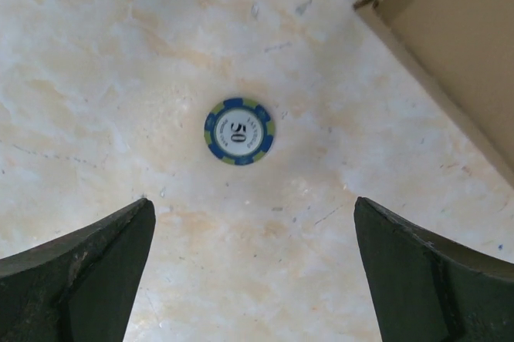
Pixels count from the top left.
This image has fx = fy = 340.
### In the picture, is moving to the plain brown corrugated-cardboard box at (x=487, y=31) from the centre a move away from or towards the right edge?
Towards

### Would a gripper entering from the left border of the photo reach the plain brown corrugated-cardboard box at (x=487, y=31) sooner than one entering from the right border?
No

